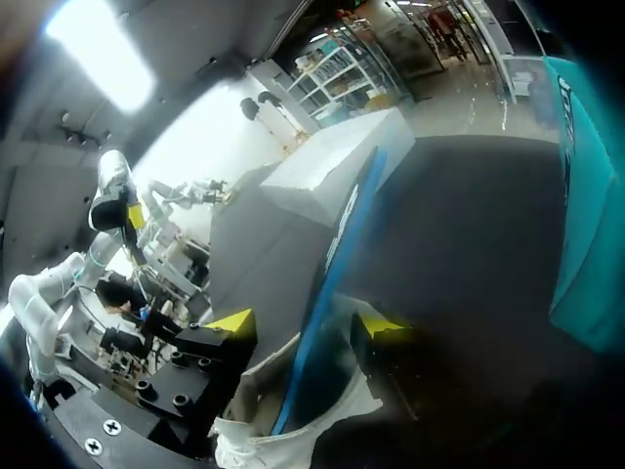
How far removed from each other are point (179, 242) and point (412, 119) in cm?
479.8

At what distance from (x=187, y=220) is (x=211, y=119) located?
2276 millimetres

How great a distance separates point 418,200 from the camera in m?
0.288

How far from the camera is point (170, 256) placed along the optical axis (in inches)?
146.44

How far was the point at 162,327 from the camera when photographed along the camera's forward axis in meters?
1.885

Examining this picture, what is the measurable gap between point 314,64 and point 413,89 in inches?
71.28

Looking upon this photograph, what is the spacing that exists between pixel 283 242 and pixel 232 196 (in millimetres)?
1432

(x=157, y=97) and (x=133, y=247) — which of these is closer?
(x=133, y=247)

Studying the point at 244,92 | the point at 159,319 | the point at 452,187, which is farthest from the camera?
the point at 244,92

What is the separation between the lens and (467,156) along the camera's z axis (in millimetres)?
258

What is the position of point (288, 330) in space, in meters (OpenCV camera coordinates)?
(-0.027, 0.146, 0.296)

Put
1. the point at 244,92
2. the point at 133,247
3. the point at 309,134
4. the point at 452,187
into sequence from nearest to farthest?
the point at 452,187
the point at 133,247
the point at 244,92
the point at 309,134

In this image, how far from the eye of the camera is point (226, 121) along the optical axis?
12.336 feet

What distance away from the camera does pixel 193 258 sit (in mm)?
4049

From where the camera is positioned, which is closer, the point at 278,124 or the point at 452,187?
the point at 452,187

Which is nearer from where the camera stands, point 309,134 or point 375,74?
point 375,74

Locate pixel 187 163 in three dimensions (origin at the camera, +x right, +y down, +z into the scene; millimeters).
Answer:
(-2489, -1530, 3614)

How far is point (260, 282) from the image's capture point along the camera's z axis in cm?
44.9

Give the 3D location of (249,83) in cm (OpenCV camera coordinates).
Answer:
(-132.3, -359.4, 373.3)

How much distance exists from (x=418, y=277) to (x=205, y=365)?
22.8cm

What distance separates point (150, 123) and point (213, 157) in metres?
1.754

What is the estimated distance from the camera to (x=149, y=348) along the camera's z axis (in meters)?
2.321

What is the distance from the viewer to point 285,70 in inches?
156.72
